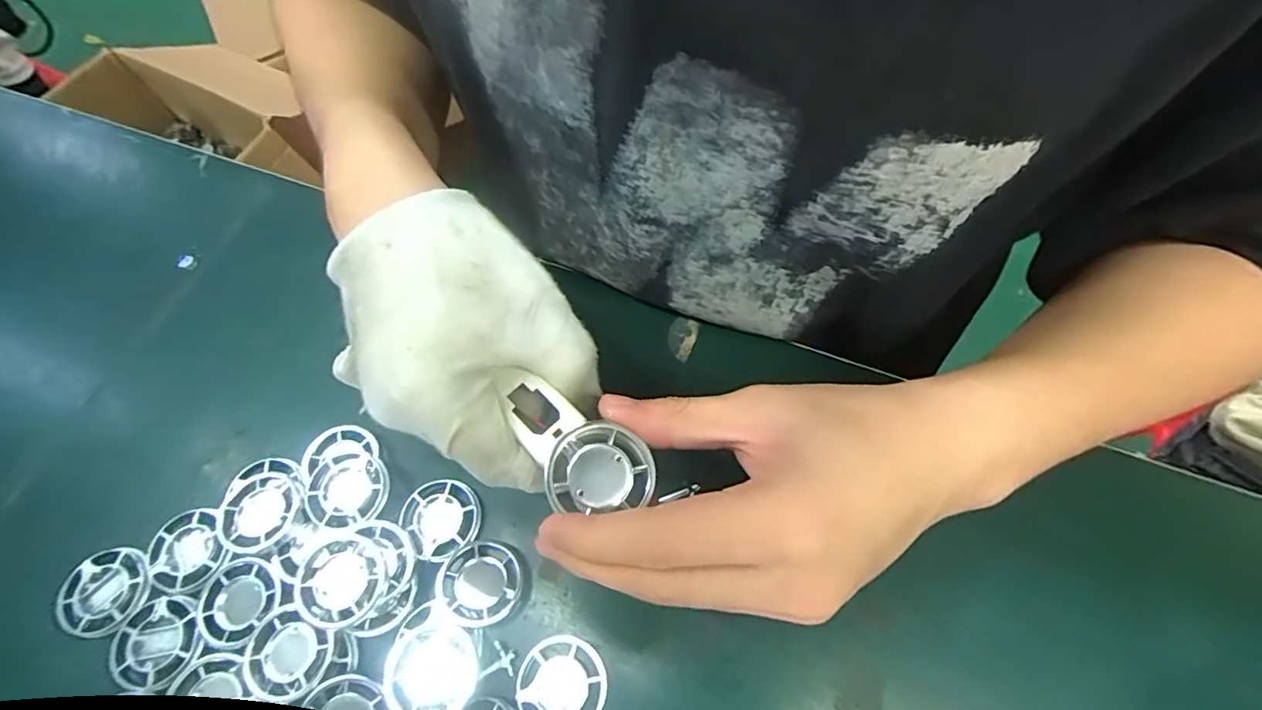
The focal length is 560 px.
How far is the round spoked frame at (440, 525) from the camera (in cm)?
27.5
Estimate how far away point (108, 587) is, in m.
0.269
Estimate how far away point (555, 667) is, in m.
0.245
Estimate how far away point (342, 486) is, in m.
0.272
